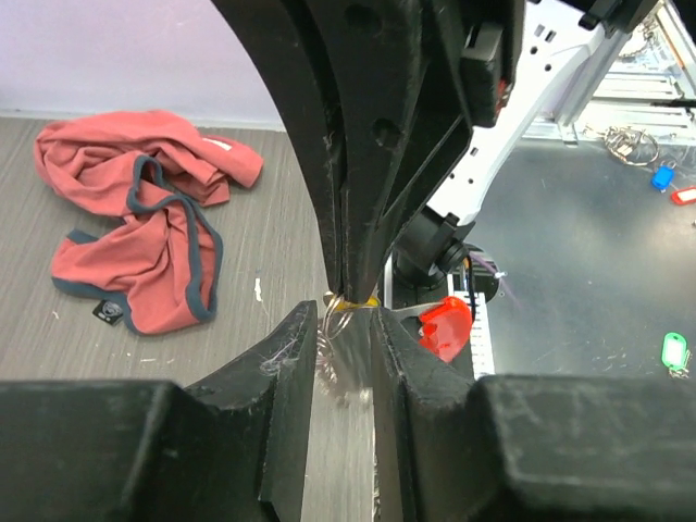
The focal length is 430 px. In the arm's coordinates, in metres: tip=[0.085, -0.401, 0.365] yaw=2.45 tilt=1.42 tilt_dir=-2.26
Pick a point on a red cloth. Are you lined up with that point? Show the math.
Red cloth: pixel (158, 261)
Going straight down, the gripper lands at: (343, 447)
Error right in the picture ≈ -0.234 m
Error up in the picture ≈ 0.209 m
Picture right, in the arm's axes = (cos(yaw), sin(yaw)) = (cos(2.45), sin(2.45)) = (-0.770, 0.638)
Picture up, in the arm's axes = (-sin(yaw), cos(yaw)) = (-0.638, -0.770)
Move = error right · picture right + error up · picture up = -0.234 · (-0.770, 0.638) + 0.209 · (-0.638, -0.770) = (0.047, -0.310) m
New position = tip + move = (0.085, -0.401) + (0.047, -0.310) = (0.132, -0.711) m
Distance to move = √(0.047² + (-0.310)²) = 0.314 m
Lined up (within 0.02 m)? 0.314 ≥ 0.02, so no
